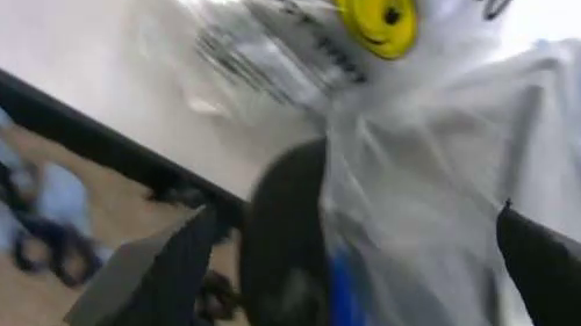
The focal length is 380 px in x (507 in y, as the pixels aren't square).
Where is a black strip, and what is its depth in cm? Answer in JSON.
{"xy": [37, 111], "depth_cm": 43.8}
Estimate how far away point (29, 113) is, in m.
0.435
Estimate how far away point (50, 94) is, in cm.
43.2
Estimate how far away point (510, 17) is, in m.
0.458
